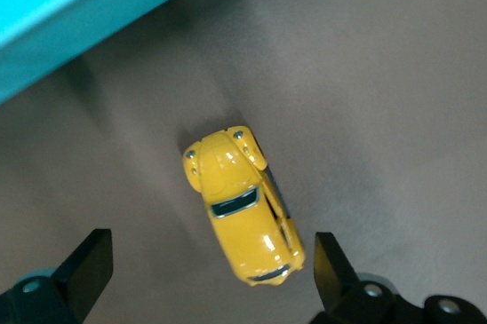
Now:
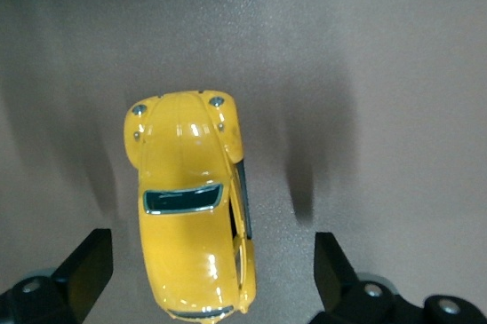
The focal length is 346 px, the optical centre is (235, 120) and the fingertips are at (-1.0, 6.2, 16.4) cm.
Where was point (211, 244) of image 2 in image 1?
[262, 227]
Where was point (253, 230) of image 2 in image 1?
[290, 210]
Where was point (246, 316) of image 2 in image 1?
[303, 272]
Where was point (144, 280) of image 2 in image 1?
[225, 263]
